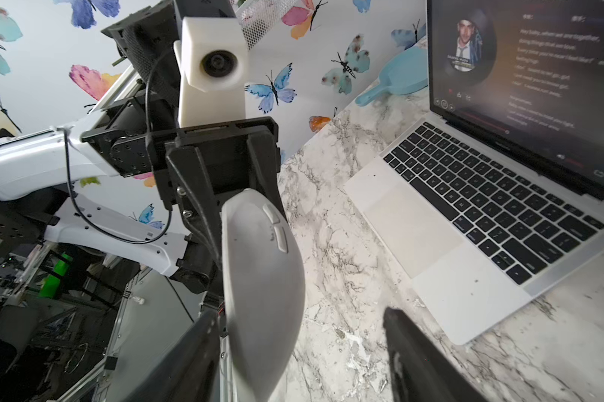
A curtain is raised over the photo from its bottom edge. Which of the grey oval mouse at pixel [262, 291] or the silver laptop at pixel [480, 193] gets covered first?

the grey oval mouse

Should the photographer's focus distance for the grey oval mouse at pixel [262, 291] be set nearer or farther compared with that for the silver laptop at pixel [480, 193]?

nearer

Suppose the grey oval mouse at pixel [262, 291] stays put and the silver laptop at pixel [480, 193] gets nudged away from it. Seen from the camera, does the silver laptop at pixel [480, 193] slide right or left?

right

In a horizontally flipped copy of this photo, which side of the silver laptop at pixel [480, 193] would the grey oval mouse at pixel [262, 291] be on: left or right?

right

